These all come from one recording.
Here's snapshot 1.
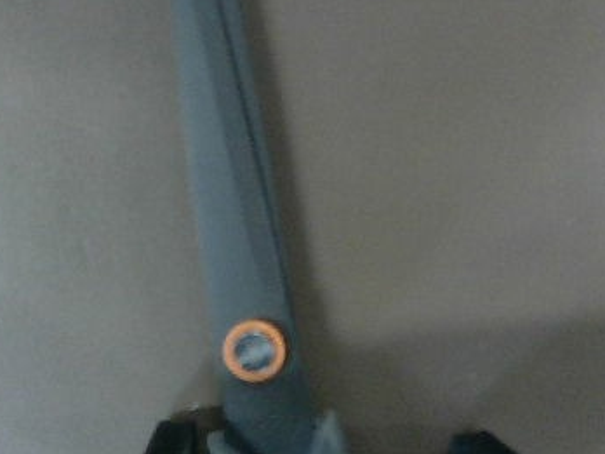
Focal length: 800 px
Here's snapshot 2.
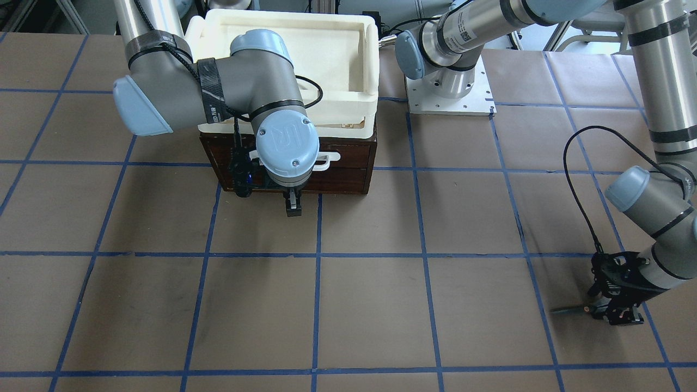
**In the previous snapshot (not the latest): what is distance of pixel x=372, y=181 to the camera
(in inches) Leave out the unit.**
5

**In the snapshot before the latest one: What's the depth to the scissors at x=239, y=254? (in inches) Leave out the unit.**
5

